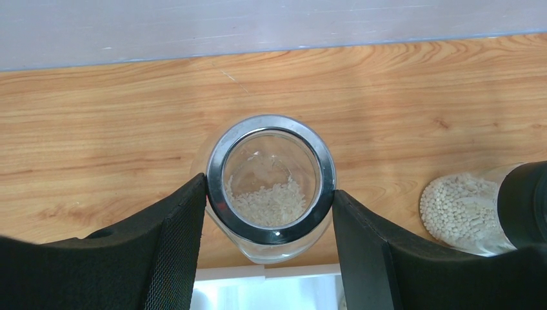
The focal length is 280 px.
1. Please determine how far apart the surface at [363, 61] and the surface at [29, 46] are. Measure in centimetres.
28.8 cm
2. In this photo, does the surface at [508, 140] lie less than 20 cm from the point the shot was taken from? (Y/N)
N
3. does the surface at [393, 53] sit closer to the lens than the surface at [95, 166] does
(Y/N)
N
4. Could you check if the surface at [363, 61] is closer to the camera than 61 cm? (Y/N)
Y
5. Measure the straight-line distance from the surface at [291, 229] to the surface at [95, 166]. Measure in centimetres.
19.6 cm
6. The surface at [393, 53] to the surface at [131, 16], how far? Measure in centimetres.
23.8 cm
